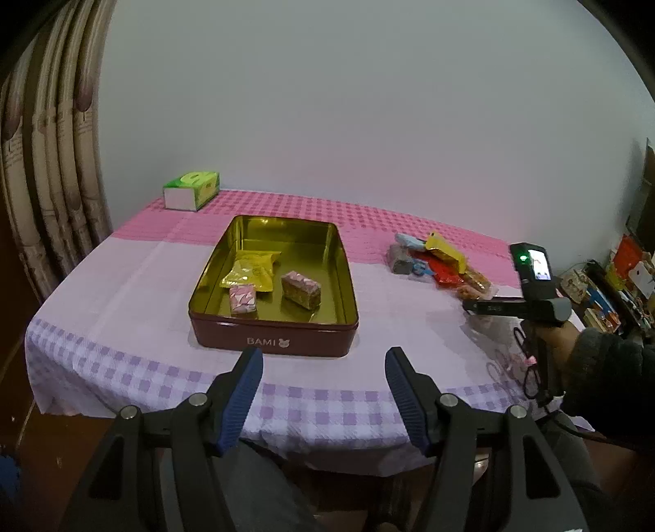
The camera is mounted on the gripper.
Q1. Which of these two is further from the camera: the point at 443,138, the point at 417,304?
A1. point at 443,138

Q2. I need to know which of the point at 387,196 and the point at 346,134 is farther from the camera.
A2. point at 387,196

Q3. the depth at the point at 142,113? Report lengths in millimeters. No need to be exact. Digits only.
A3. 472

Q4. Quick one: depth of the point at 506,166? Report lengths in millimeters. No need to be exact. Digits only.
A4. 561

